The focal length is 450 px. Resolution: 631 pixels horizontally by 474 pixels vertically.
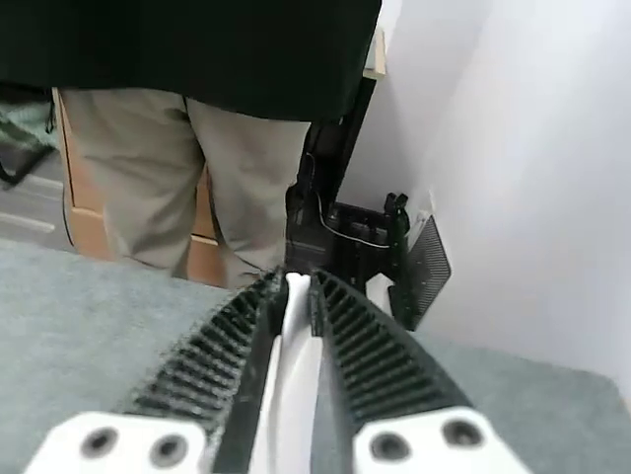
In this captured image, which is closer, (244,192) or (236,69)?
(236,69)

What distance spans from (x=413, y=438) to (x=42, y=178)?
1919mm

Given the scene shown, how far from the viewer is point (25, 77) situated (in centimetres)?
53.2

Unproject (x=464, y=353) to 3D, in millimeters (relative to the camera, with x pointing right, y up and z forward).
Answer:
(194, -152, 555)

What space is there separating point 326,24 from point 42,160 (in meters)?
1.637

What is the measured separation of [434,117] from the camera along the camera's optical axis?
1410 mm

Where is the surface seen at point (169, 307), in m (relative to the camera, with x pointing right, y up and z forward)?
(-0.167, -0.093, 0.539)

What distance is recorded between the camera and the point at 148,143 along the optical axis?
688mm

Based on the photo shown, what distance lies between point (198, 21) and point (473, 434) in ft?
1.643

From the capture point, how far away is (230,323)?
11.0 centimetres

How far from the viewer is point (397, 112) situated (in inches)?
57.52

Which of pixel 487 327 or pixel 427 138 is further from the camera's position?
pixel 427 138

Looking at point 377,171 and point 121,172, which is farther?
point 377,171

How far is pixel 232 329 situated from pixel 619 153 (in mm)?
746

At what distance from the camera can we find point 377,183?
1.620 m

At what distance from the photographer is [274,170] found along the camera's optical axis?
736 millimetres

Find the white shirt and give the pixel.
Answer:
(291, 376)

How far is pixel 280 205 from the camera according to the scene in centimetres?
82.6
